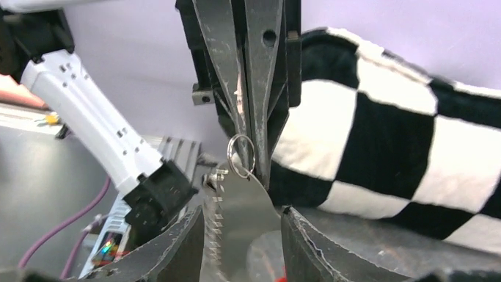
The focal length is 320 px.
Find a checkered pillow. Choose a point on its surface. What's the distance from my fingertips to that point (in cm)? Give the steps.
Where the fingertips would meet: at (242, 213), depth ≈ 15.0 cm
Checkered pillow: at (412, 150), depth ≈ 53.4 cm
Forward = object depth - fingertip depth = 53.4 - 15.0 = 38.4 cm
Right of the fingertips ≈ 28.4 cm
Down from the fingertips ≈ -6.3 cm
Distance = sqrt(forward^2 + right^2 + down^2) = sqrt(38.4^2 + 28.4^2 + (-6.3)^2) = 48.2 cm
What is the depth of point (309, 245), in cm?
9.5
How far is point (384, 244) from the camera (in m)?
0.630
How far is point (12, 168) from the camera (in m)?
0.584
